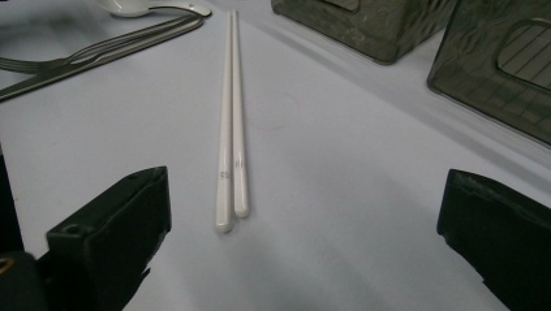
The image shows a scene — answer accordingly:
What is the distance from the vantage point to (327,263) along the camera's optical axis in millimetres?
135

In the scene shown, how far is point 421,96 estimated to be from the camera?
0.646ft

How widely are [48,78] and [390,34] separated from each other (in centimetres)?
29.4

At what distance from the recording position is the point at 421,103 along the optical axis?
193 millimetres

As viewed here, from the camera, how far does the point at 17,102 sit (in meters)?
0.245

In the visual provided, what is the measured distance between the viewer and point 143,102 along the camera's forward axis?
0.228m

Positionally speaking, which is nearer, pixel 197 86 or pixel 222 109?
pixel 222 109

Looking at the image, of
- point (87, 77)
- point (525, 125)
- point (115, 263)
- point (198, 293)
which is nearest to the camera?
point (115, 263)

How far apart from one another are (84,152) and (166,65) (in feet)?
0.347

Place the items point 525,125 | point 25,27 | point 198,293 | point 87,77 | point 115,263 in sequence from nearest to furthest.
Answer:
point 115,263, point 198,293, point 525,125, point 87,77, point 25,27

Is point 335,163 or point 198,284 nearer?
point 198,284

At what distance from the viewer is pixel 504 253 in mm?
67

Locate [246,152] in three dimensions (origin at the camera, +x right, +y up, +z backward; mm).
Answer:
(-18, 2, -183)

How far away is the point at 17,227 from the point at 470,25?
29.1cm

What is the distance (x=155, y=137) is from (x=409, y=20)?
0.201 metres

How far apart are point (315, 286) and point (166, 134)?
0.142 m

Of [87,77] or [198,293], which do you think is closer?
[198,293]

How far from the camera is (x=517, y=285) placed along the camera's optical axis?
0.213ft

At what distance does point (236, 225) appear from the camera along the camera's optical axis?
152 millimetres

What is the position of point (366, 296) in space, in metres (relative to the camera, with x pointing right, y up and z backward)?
(0.040, -0.062, -0.124)

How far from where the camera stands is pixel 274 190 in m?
0.163

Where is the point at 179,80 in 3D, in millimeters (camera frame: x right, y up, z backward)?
(-82, 65, -241)

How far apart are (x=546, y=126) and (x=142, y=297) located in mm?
234
